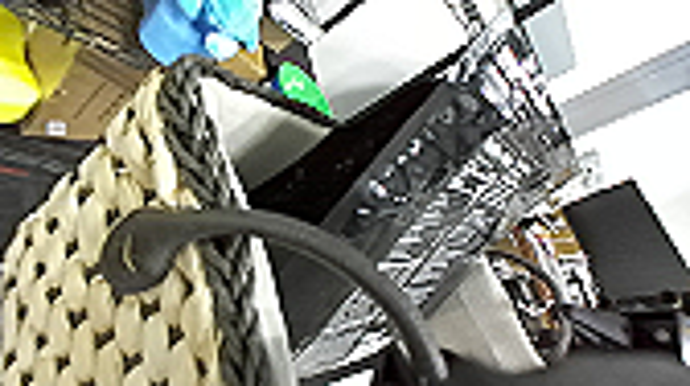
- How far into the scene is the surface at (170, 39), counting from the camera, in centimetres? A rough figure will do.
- approximately 59 cm
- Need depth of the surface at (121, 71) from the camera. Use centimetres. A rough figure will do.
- approximately 70 cm
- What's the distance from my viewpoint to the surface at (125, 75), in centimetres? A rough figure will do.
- approximately 71 cm
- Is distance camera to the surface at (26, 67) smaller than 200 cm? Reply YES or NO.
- YES
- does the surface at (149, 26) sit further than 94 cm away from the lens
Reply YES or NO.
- NO
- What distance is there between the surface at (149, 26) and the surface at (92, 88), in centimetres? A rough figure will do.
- approximately 22 cm
